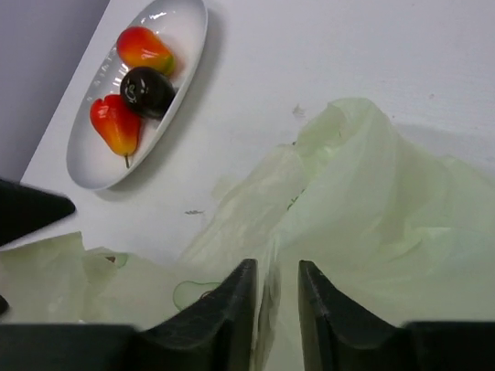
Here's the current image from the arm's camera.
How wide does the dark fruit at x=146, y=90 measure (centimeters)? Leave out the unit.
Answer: 6.1
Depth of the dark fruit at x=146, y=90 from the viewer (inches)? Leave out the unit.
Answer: 17.3
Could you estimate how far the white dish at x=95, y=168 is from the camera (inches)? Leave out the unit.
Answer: 19.9
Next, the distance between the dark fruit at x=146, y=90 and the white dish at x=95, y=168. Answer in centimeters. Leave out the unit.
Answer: 14.6
